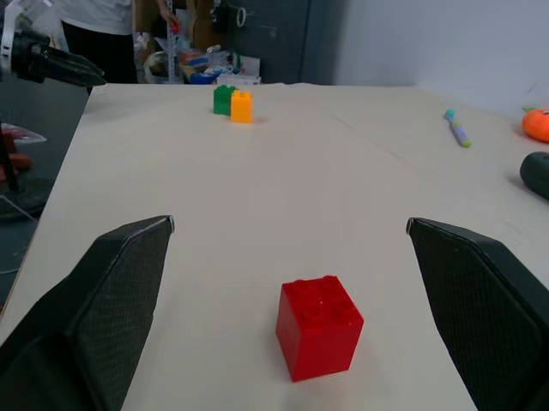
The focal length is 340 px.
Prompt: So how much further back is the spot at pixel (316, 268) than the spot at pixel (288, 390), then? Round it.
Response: Along the optical axis, the spot at pixel (316, 268) lies beyond the spot at pixel (288, 390) by 8 centimetres.

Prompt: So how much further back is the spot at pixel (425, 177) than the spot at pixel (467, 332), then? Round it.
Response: Along the optical axis, the spot at pixel (425, 177) lies beyond the spot at pixel (467, 332) by 32 centimetres.

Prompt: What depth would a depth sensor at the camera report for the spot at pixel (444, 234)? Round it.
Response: In this image, the depth of the spot at pixel (444, 234) is roughly 8 centimetres.

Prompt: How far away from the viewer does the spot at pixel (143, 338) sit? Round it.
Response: The photo places the spot at pixel (143, 338) at a depth of 8 centimetres.

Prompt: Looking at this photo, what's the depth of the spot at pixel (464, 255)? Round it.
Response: The photo places the spot at pixel (464, 255) at a depth of 7 centimetres.

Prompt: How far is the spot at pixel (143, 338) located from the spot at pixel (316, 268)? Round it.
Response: The distance separating the spot at pixel (143, 338) and the spot at pixel (316, 268) is roughly 17 centimetres.

